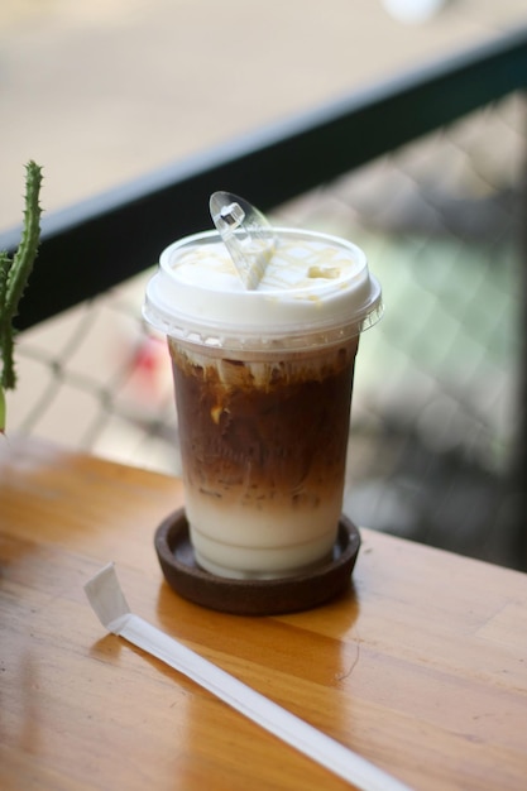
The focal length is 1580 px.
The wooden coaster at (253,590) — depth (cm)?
67.2 cm
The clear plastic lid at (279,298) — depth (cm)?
63.3 cm
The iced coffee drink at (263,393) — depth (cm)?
65.1 cm
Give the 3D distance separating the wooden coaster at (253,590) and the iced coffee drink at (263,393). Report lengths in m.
0.086 m
